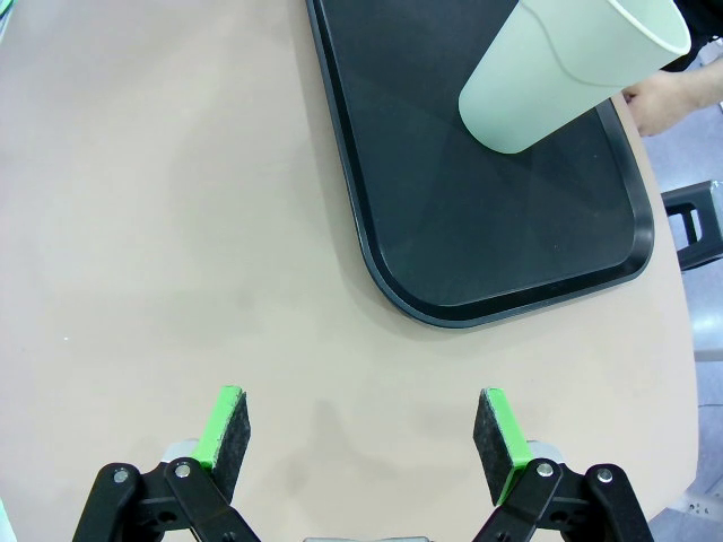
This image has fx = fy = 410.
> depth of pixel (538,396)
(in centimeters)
26.5 centimeters.
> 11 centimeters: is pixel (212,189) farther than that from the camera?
Yes.
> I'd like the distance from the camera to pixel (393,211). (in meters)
0.258 meters.
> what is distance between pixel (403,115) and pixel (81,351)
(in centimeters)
26.7 centimeters.
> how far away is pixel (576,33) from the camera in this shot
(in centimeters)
14.6 centimeters.
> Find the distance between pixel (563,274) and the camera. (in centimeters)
27.8 centimeters.
